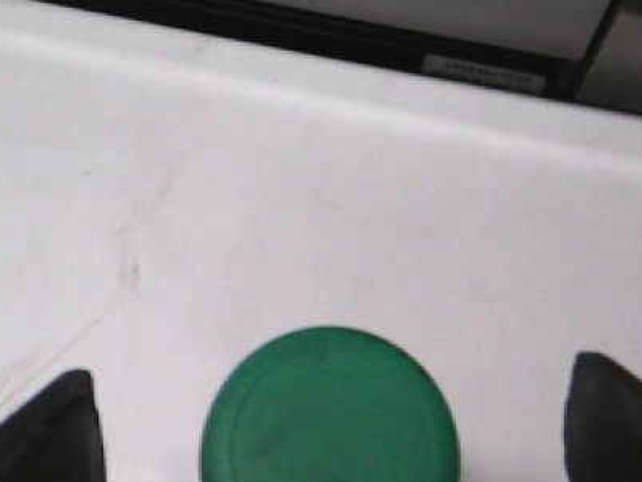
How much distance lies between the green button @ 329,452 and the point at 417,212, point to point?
4.6 inches
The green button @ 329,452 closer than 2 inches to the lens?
no
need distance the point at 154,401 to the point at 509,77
5.8 inches
